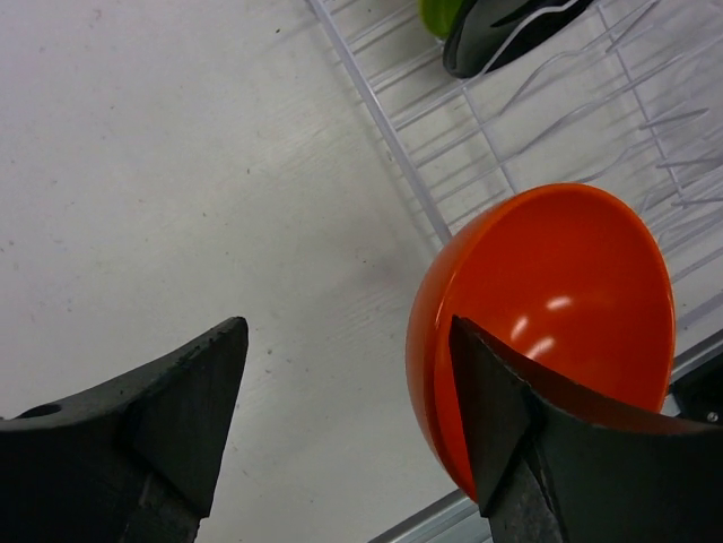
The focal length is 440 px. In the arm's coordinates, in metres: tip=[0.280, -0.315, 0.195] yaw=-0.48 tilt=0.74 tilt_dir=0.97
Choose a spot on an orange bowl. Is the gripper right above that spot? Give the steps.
Orange bowl: at (558, 272)
Spot straight below the gripper: (328, 280)
Gap right in the image ~ 0.098 m
Gap up in the image ~ 0.020 m
Image right, in the arm's axes = (cos(yaw), sin(yaw)) = (cos(-0.48), sin(-0.48)) = (0.887, -0.462)
Image up, in the arm's axes = (-sin(yaw), cos(yaw)) = (0.462, 0.887)
Move = gap right * image right + gap up * image up = 0.098 * (0.887, -0.462) + 0.020 * (0.462, 0.887) = (0.096, -0.028) m
New position = tip + move = (0.280, -0.315) + (0.096, -0.028) = (0.376, -0.343) m
Length of the move = sqrt(0.096**2 + (-0.028)**2) = 0.100 m
Lined up (within 0.02 m)? 0.100 >= 0.02, so no
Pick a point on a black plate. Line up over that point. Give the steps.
Black plate: at (486, 23)
Spot straight below the gripper: (328, 280)
Gap right in the image ~ 0.080 m
Gap up in the image ~ 0.147 m
Image right, in the arm's axes = (cos(yaw), sin(yaw)) = (cos(-0.48), sin(-0.48)) = (0.887, -0.462)
Image up, in the arm's axes = (-sin(yaw), cos(yaw)) = (0.462, 0.887)
Move = gap right * image right + gap up * image up = 0.080 * (0.887, -0.462) + 0.147 * (0.462, 0.887) = (0.139, 0.093) m
New position = tip + move = (0.280, -0.315) + (0.139, 0.093) = (0.419, -0.222) m
Length of the move = sqrt(0.139**2 + 0.093**2) = 0.167 m
Lined up already (within 0.02 m)? 0.167 >= 0.02, so no
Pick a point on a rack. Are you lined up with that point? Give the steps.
Rack: at (611, 106)
Spot straight below the gripper: (328, 280)
Gap right in the image ~ 0.217 m
Gap up in the image ~ 0.132 m
Image right, in the arm's axes = (cos(yaw), sin(yaw)) = (cos(-0.48), sin(-0.48)) = (0.887, -0.462)
Image up, in the arm's axes = (-sin(yaw), cos(yaw)) = (0.462, 0.887)
Move = gap right * image right + gap up * image up = 0.217 * (0.887, -0.462) + 0.132 * (0.462, 0.887) = (0.253, 0.017) m
New position = tip + move = (0.280, -0.315) + (0.253, 0.017) = (0.533, -0.298) m
Length of the move = sqrt(0.253**2 + 0.017**2) = 0.254 m
Lined up (within 0.02 m)? 0.254 >= 0.02, so no
